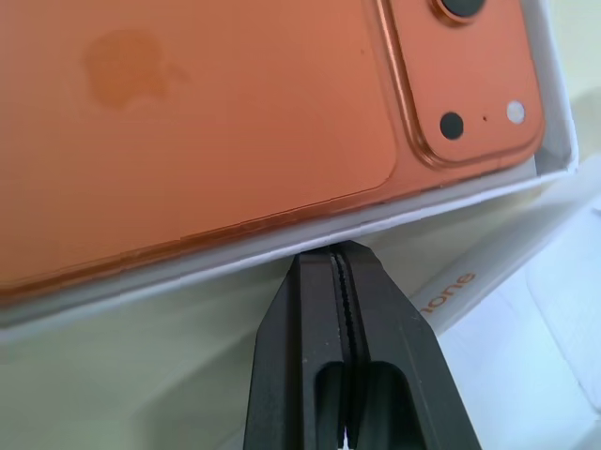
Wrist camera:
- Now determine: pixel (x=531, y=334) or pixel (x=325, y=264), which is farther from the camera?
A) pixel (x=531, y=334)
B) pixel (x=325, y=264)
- A
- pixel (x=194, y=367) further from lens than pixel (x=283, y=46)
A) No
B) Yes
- B
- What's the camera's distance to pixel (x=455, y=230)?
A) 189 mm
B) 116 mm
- B
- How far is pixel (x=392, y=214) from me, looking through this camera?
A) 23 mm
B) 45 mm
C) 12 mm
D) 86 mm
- D
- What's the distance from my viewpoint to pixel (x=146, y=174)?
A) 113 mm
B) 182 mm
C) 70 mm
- C
